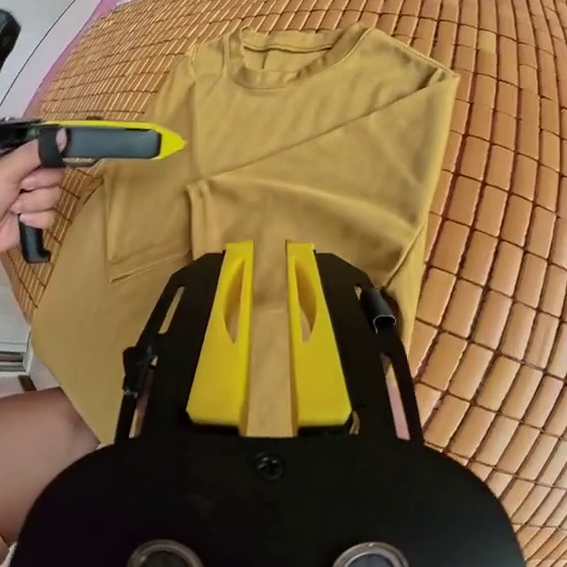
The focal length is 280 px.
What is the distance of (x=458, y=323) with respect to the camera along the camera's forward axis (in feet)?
0.58

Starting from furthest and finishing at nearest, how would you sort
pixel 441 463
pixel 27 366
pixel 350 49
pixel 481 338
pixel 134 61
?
1. pixel 27 366
2. pixel 134 61
3. pixel 350 49
4. pixel 481 338
5. pixel 441 463

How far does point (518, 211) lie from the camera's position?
6.55 inches

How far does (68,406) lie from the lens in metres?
0.35

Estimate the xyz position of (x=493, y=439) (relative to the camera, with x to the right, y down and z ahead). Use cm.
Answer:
(14.9, 11.7, 15.6)

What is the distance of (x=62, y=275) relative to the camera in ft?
1.11

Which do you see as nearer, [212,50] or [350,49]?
[350,49]

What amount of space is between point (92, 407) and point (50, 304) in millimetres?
175

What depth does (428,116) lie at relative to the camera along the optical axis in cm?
19.5

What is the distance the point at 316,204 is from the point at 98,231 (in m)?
0.28

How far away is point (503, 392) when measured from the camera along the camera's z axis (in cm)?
15.9

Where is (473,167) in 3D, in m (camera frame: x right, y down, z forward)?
(0.150, -0.085, 0.181)

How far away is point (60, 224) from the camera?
36.2 centimetres

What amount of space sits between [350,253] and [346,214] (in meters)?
0.03

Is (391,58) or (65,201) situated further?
(65,201)

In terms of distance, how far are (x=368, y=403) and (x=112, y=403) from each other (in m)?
0.32

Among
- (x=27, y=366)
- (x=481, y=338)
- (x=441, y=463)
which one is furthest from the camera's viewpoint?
(x=27, y=366)

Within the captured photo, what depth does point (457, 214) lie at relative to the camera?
0.18 m

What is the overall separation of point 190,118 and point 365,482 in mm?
361

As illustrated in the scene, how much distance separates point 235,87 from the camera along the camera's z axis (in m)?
0.27

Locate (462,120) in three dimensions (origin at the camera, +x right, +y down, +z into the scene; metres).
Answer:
(0.153, -0.130, 0.186)

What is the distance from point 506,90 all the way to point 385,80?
118mm

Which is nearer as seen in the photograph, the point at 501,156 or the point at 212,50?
the point at 501,156
